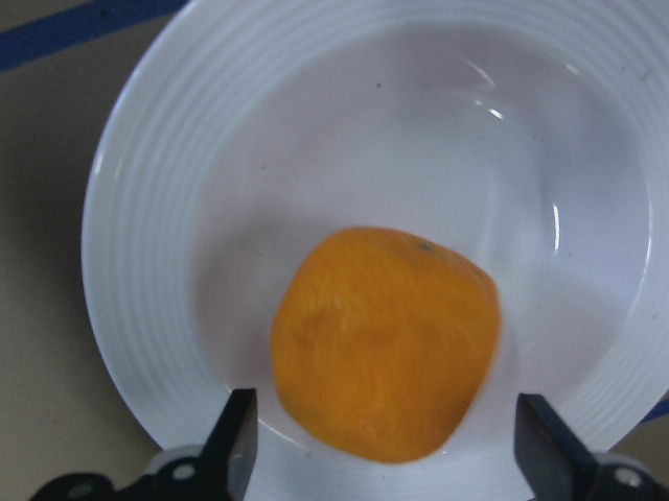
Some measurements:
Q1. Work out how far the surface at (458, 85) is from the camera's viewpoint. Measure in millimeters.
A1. 153

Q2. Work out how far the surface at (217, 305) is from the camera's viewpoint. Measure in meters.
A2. 0.164

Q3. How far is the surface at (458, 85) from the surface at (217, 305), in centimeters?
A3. 10.6

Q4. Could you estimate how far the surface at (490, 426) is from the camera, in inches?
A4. 7.9

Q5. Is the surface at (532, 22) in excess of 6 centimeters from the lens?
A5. Yes.

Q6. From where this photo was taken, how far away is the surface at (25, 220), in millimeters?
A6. 167

